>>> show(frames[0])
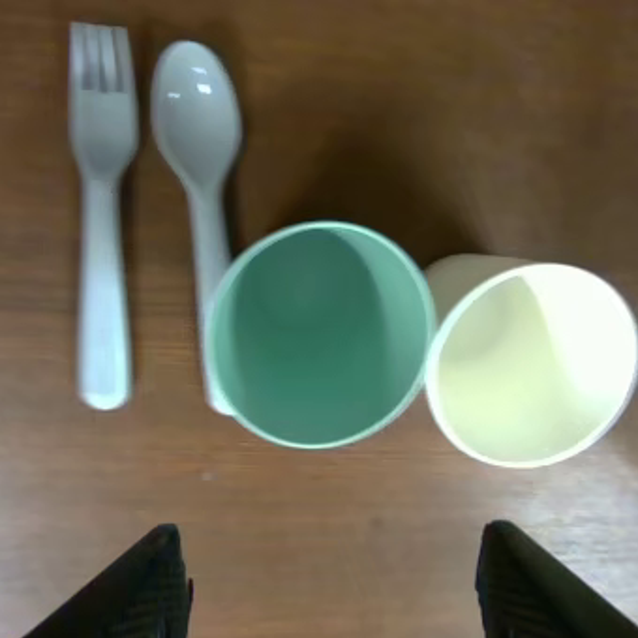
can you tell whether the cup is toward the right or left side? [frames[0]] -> Right
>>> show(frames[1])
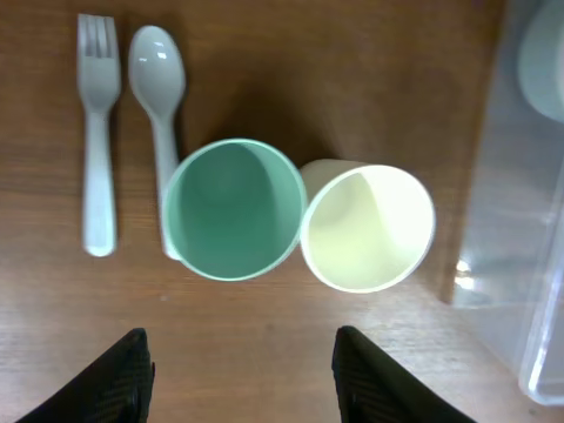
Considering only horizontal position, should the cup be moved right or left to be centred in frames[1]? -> Left
